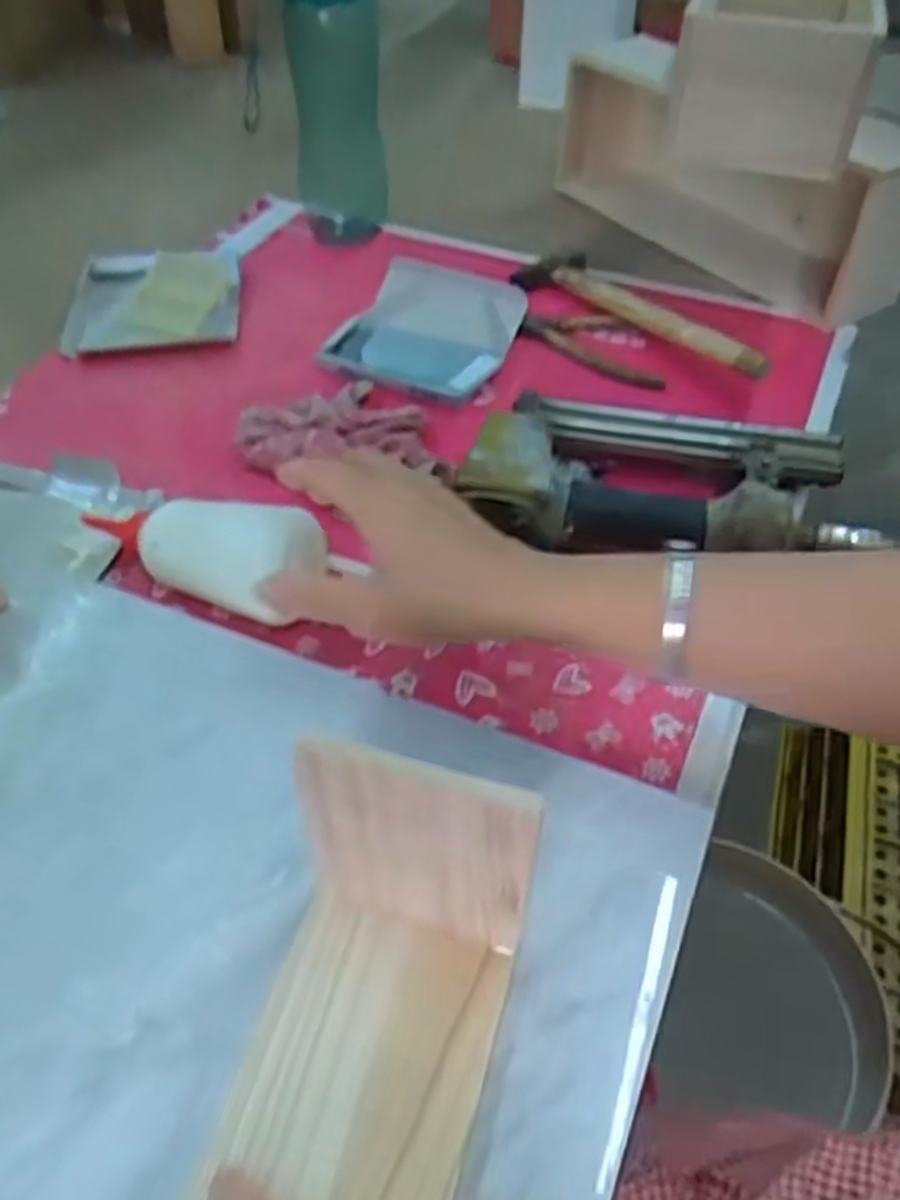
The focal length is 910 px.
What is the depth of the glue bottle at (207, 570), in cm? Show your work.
Edges: (85, 517), (326, 565)
Actual size ≈ 14.1 cm
Size in pixels = √((326 − 85)² + (565 − 517)²) = 246 px
Distance from the camera = focal length × actual size ÷ size in pixels = 910 × 14.1 ÷ 246 = 52.2 cm
